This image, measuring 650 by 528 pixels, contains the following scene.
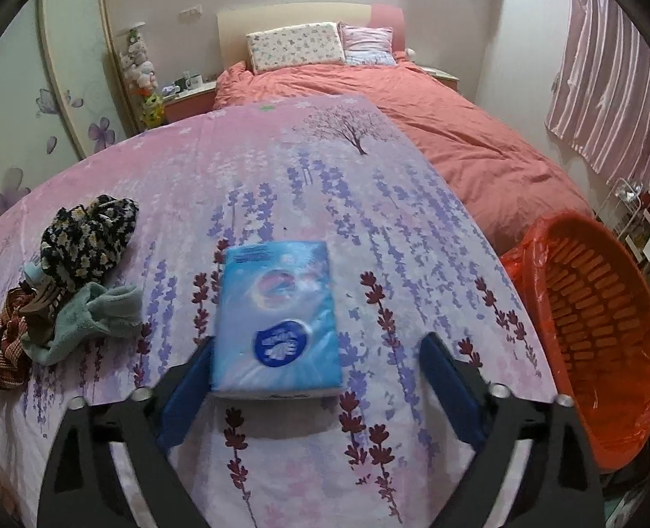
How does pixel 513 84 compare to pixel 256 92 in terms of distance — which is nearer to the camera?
pixel 256 92

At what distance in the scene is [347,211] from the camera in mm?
174

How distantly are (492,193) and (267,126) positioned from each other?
61.2cm

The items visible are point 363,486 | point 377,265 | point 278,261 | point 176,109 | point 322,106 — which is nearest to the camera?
point 363,486

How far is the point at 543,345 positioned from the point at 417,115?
3.552ft

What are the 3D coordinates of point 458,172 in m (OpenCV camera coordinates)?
(0.373, -0.258, 0.646)

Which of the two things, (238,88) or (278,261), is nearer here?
(278,261)

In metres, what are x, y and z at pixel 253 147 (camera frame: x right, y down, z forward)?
(-0.068, -0.112, 0.231)

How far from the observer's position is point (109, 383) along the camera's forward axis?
9.8 centimetres

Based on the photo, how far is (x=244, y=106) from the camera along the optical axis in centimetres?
31.1

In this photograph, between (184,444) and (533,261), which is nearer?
(184,444)

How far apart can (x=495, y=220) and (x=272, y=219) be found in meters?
0.58

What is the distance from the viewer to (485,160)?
707 mm

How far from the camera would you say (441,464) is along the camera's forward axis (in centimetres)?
8.3

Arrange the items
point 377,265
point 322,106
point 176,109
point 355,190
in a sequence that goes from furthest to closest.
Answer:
point 176,109 → point 322,106 → point 355,190 → point 377,265

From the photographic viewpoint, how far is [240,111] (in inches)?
11.77

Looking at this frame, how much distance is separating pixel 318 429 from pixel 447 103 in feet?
4.76

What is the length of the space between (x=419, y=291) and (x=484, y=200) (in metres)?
0.59

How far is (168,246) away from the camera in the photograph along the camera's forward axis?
15.6cm

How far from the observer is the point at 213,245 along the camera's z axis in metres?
0.16

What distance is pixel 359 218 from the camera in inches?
6.70

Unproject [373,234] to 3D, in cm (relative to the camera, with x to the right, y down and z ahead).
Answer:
(3.0, -1.8, 16.2)

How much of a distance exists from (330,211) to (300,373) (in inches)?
4.38
